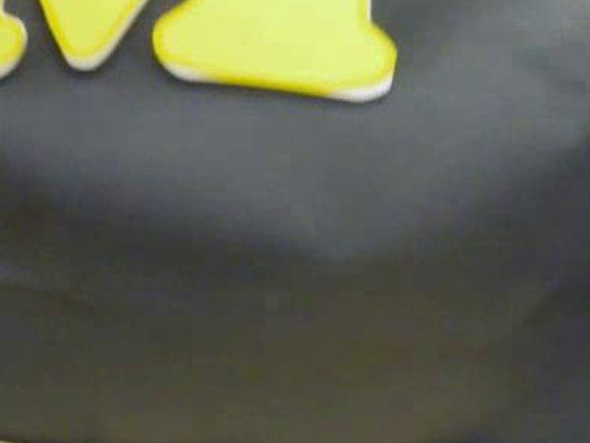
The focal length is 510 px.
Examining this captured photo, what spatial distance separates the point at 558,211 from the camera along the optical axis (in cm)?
34.6

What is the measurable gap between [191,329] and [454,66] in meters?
0.282

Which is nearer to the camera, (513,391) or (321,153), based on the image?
(321,153)

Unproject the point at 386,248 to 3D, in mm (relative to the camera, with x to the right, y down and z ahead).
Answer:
(63, 19, 339)

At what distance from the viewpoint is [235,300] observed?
0.338m

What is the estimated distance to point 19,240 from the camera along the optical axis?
0.307 m

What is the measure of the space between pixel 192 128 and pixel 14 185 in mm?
128

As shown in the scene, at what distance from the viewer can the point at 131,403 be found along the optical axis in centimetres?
35.7

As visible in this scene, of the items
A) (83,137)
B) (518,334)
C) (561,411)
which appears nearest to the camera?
(83,137)

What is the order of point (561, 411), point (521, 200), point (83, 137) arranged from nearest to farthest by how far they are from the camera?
point (83, 137) → point (521, 200) → point (561, 411)

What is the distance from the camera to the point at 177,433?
14.67 inches

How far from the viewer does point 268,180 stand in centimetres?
31.9

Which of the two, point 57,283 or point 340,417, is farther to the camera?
point 340,417

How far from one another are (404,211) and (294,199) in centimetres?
7.6

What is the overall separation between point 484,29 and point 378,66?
0.089m

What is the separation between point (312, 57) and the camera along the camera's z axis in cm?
30.5

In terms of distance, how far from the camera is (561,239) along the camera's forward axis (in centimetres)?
35.3

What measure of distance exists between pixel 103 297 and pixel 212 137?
0.147m

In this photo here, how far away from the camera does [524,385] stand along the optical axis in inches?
15.64

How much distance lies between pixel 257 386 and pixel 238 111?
233 mm

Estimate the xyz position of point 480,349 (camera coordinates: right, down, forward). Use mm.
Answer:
(156, 112, 376)

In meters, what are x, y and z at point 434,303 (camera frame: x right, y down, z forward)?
(0.105, 0.066, 0.357)

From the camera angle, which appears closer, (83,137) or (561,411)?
(83,137)
